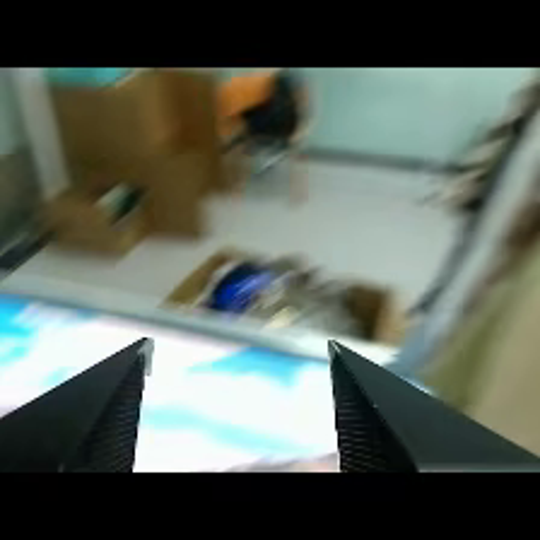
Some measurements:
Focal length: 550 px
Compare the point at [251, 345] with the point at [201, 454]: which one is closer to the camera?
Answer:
the point at [201, 454]
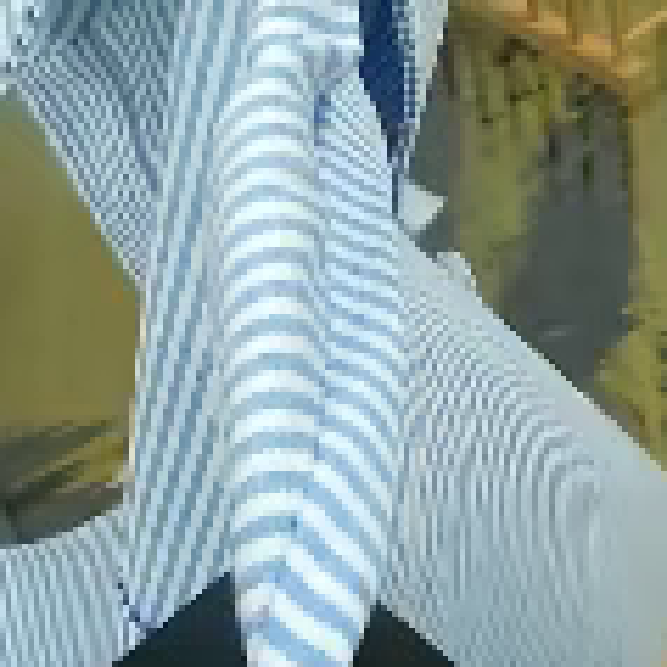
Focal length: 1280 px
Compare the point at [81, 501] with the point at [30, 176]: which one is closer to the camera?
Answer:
the point at [81, 501]
